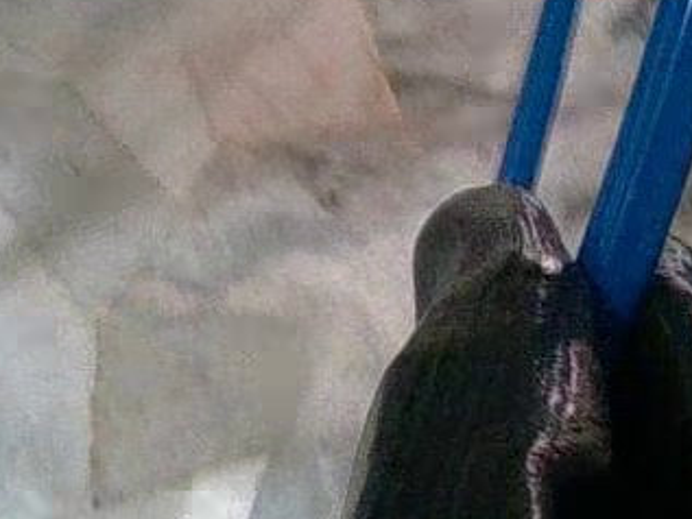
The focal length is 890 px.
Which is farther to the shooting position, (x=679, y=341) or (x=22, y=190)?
(x=22, y=190)

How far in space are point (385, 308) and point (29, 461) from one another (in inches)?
12.64

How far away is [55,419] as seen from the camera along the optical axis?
0.746 metres

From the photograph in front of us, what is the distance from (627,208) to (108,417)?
0.729 metres

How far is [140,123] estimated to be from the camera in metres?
0.852

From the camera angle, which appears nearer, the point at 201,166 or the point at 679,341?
the point at 679,341

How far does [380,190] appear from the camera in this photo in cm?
87.6

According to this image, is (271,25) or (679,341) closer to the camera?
(679,341)

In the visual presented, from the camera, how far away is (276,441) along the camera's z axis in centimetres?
77.4

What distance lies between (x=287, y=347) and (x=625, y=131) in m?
0.741

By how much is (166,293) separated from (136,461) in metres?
0.145

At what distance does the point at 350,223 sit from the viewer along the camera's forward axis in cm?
85.7

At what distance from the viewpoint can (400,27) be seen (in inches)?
37.46

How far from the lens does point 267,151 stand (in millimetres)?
866

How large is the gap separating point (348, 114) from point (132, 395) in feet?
1.125

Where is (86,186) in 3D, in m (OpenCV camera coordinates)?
(-0.229, -0.066, 0.823)

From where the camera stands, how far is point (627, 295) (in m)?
0.073

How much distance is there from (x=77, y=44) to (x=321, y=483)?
46.9 centimetres

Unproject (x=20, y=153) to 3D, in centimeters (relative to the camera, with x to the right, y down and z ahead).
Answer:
(-28.6, -9.5, 82.5)

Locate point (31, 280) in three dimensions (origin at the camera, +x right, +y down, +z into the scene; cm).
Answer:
(-26.2, 1.7, 78.4)

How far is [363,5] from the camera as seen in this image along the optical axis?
3.118ft
